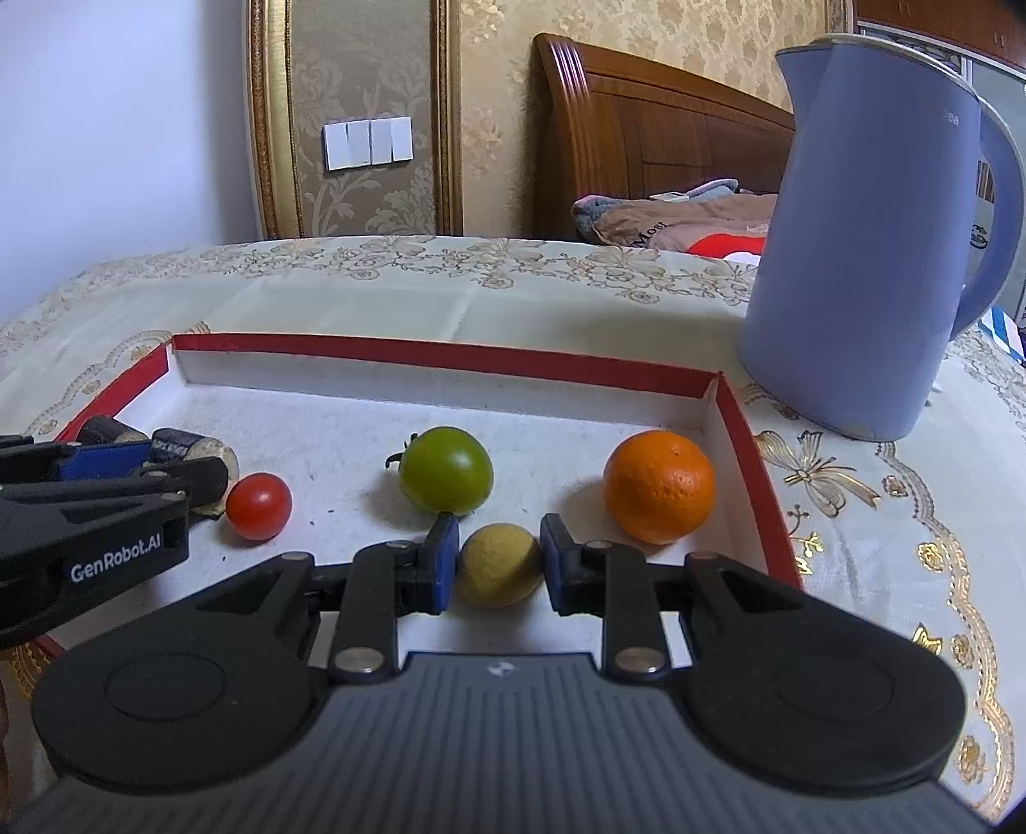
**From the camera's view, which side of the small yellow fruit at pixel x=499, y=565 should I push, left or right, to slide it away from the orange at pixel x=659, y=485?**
right

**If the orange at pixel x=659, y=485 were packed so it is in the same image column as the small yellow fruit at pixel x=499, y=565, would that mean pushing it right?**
no

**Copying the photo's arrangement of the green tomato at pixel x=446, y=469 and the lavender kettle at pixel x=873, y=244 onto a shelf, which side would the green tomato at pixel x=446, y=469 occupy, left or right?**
left

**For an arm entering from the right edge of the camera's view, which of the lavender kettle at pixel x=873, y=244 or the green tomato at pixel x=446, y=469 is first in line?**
the lavender kettle

